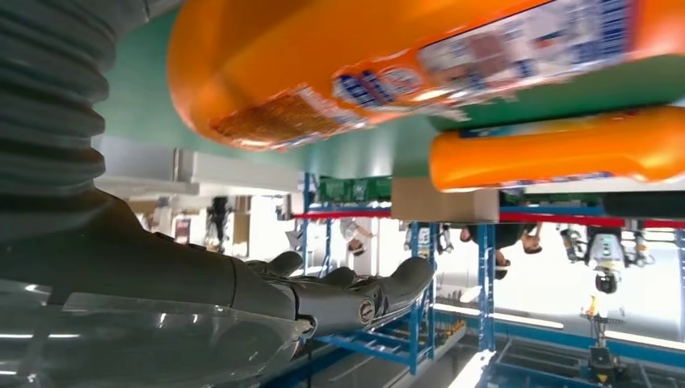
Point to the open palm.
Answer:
(242, 300)

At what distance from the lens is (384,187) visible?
297.0 centimetres
